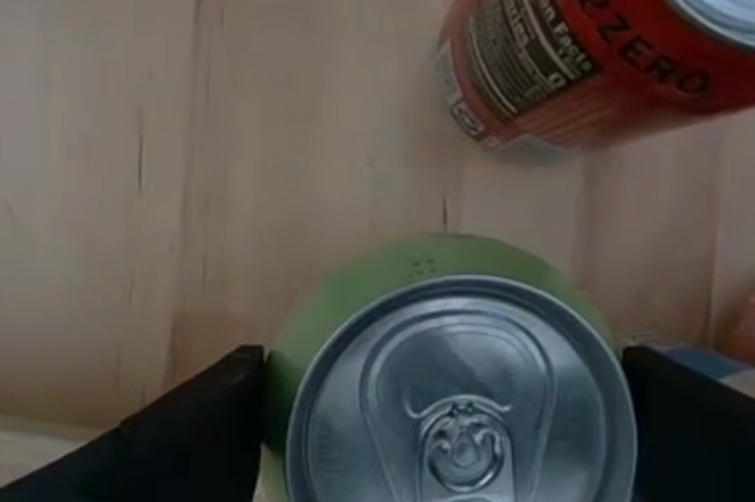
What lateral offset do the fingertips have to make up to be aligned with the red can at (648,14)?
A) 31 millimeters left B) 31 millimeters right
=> B
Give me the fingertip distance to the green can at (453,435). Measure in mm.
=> 12 millimeters
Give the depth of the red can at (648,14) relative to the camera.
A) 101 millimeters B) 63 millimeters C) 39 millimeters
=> A
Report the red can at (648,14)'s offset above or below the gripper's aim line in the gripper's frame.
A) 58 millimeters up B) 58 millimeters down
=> A
